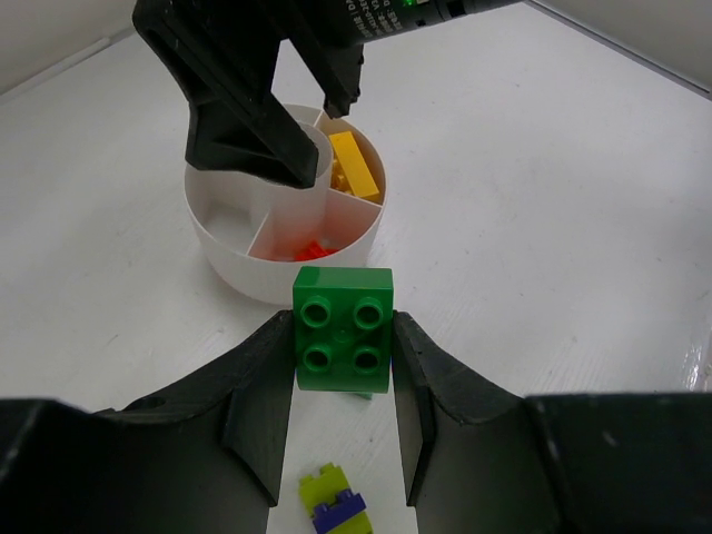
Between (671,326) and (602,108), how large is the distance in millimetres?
297

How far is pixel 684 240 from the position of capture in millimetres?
467

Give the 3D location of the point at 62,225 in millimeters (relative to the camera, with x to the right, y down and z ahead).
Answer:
(-260, -42, 379)

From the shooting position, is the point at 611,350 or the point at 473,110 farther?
the point at 473,110

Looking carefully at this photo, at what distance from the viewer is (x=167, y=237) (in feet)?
1.27

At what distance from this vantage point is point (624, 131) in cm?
53.8

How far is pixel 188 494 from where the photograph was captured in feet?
0.20

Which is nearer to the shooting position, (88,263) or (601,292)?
(88,263)

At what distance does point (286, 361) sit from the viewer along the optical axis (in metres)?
0.13

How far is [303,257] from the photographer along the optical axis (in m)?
0.35

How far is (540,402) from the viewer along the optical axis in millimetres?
35

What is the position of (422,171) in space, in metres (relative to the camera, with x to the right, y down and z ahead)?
(0.067, -0.107, 0.462)

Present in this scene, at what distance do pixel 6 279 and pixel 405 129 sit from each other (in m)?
0.40

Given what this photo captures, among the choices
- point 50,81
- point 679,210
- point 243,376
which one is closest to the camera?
point 243,376

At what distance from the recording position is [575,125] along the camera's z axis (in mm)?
531

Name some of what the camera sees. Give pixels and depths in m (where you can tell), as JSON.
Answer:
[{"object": "yellow plastic brick", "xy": [354, 166], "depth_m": 0.335}, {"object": "dish", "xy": [217, 238]}]

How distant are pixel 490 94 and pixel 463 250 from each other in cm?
23.9

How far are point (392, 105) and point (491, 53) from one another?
0.600 feet
